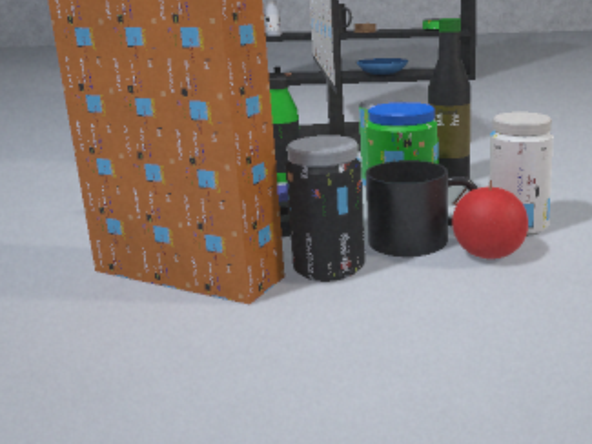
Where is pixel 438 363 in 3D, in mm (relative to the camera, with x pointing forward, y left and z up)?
(433, -105, -104)

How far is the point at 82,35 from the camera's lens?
537mm

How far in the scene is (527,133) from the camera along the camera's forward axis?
0.578 meters

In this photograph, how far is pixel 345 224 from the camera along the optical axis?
0.546m

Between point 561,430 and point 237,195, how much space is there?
302 mm

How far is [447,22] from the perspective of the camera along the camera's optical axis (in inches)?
29.08

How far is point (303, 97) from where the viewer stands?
1605mm

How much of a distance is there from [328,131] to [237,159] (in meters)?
0.658

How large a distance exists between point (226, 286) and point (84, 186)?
0.178 m

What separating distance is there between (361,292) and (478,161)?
462 millimetres

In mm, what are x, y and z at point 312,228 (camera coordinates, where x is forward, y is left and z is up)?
(547, -16, -5)

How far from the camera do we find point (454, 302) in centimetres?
50.9

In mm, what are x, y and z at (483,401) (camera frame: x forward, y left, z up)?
(389, -125, -119)

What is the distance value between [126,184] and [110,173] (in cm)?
2.1

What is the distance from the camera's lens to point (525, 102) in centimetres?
135.1

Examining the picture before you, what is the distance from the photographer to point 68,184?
0.949 meters

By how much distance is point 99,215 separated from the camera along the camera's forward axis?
0.608m
